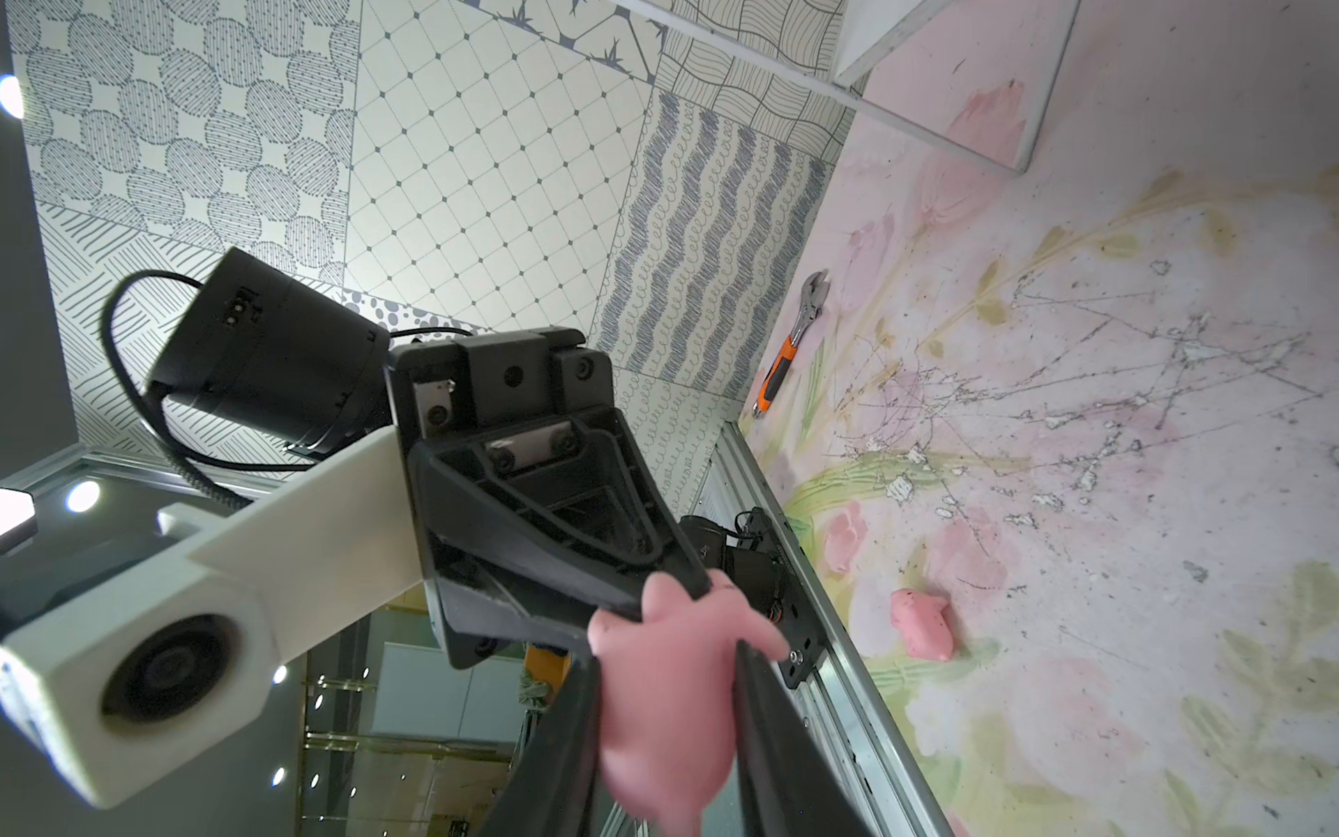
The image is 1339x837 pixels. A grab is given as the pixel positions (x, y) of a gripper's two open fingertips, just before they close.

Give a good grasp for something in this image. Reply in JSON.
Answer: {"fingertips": [[898, 642], [971, 609]]}

